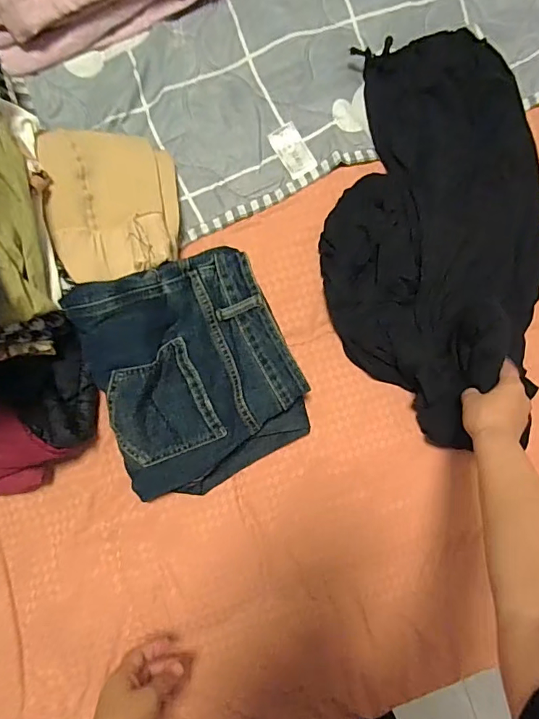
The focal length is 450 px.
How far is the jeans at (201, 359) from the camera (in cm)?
53.9
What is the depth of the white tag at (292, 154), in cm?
61.3
